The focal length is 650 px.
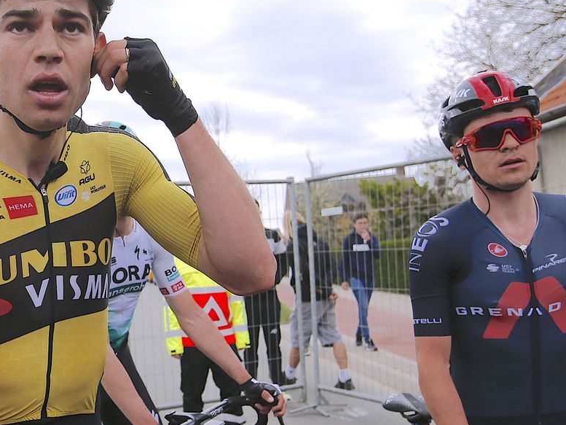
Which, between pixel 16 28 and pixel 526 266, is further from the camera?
pixel 526 266

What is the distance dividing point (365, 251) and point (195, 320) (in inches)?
135

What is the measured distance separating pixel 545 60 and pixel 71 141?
22.3 m

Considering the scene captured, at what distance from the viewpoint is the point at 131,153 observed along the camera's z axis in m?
2.01

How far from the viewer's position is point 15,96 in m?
1.69

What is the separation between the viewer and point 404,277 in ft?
20.3

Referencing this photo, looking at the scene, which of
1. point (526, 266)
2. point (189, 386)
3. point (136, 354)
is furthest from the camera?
point (136, 354)

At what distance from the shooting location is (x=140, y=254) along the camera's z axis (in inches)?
160

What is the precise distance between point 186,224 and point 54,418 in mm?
648

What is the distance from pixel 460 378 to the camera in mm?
2592

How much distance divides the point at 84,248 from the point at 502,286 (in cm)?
156

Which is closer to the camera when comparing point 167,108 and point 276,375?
point 167,108

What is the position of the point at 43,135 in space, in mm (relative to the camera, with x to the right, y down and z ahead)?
(-657, -211, 1772)

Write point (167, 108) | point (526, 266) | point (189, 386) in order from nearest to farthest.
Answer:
1. point (167, 108)
2. point (526, 266)
3. point (189, 386)

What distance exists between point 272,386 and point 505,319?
1.06 meters

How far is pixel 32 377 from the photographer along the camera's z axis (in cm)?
174

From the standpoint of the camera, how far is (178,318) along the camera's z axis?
3724mm

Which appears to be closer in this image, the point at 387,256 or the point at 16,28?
the point at 16,28

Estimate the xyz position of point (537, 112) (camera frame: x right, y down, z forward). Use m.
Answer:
(1.09, -0.43, 2.82)

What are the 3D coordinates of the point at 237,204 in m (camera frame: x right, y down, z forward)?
(-0.12, -0.02, 1.71)

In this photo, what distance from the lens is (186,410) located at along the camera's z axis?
6192mm

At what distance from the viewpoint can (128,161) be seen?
6.52 feet

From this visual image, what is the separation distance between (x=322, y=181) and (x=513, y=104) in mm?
4910
